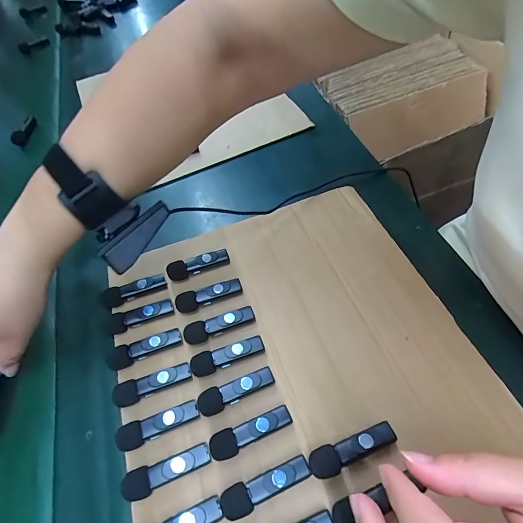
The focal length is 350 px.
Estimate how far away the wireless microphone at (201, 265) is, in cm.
36.0
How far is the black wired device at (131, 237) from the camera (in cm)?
29.9
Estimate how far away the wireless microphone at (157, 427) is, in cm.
27.3
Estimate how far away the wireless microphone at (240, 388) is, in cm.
28.4
